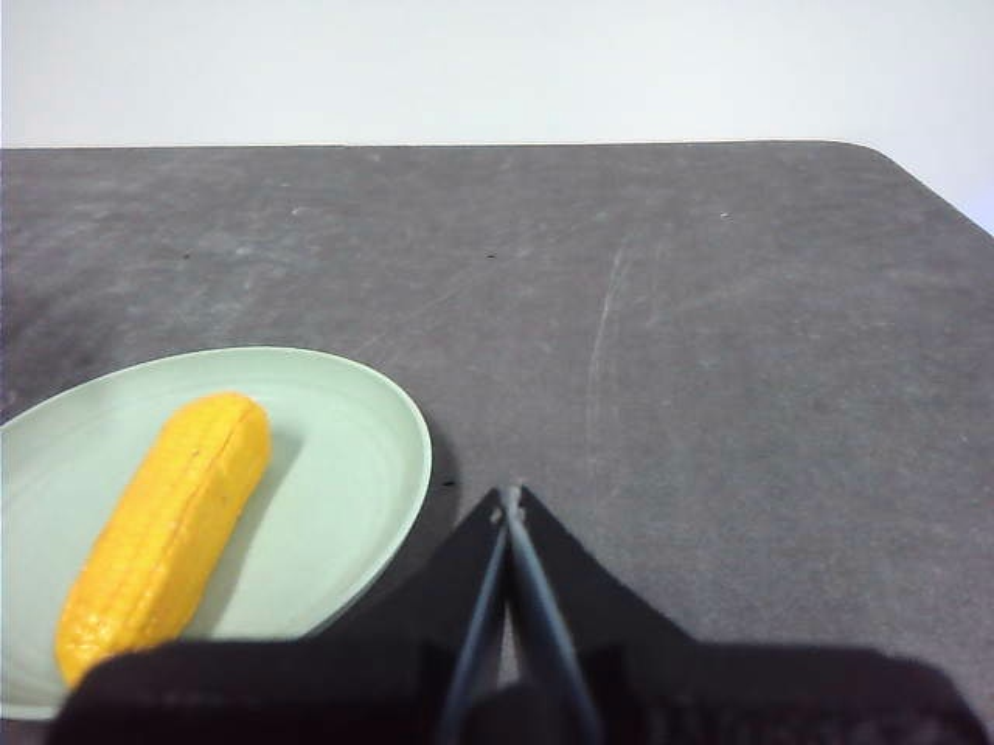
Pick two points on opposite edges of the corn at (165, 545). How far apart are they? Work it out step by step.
Physical size ≈ 3.9 cm
Edge pixels: (111, 517), (212, 569)
Apparent size = √((212 - 111)² + (569 - 517)²) = 114 px
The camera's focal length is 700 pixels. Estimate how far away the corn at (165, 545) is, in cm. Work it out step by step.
Distance = focal length × physical size / apparent size = 700 × 3.9 / 114 = 23.9 cm
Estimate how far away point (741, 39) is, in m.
0.681
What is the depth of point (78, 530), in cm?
28.8
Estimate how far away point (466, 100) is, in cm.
72.9
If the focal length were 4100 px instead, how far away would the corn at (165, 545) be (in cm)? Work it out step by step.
Distance = focal length × physical size / apparent size = 4100 × 3.9 / 114 = 140.3 cm
